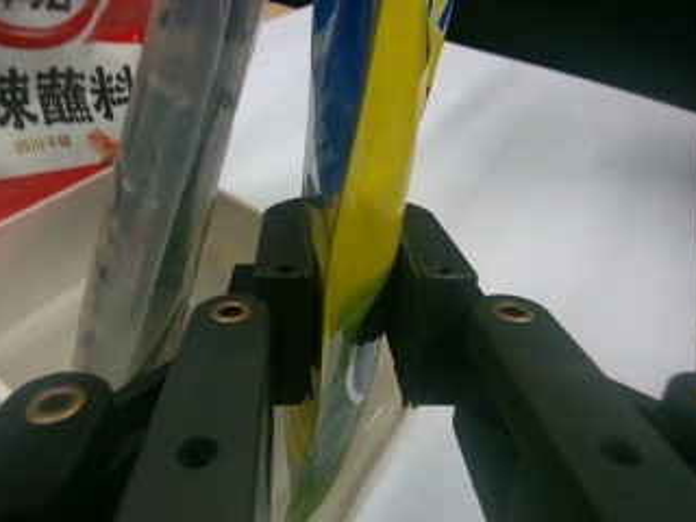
Q: What distance separates the surface at (x=259, y=53) from the camera? Report lengths in cm. Leave out the unit.
A: 52.1
Q: Which of the two, the surface at (x=277, y=64) or the surface at (x=83, y=216), is further from the camera?
A: surface at (x=277, y=64)
Q: How far is the surface at (x=272, y=33) to the surface at (x=396, y=103)? Report lengths in cm. Leave out the unit.
A: 56.9
Q: Straight-line distance, the surface at (x=277, y=64) to the surface at (x=259, y=53)? Report lengths in cm. Leave out the unit.
A: 3.4
Q: Which one is farther, camera-wise: the surface at (x=401, y=246) or the surface at (x=272, y=33)?
A: surface at (x=272, y=33)
